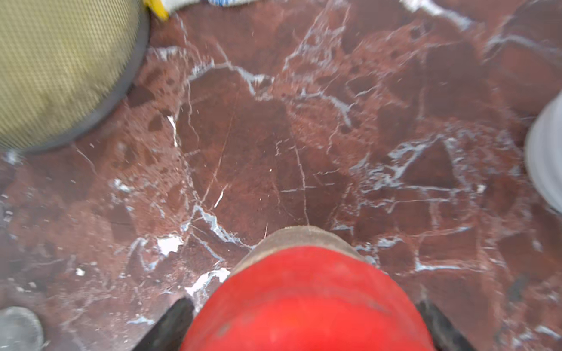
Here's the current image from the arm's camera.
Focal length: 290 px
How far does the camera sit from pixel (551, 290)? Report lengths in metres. 0.204 metres
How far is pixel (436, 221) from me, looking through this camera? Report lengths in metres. 0.221 metres
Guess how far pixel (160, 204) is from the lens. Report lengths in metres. 0.257 metres
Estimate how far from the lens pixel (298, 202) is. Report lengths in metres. 0.239 metres
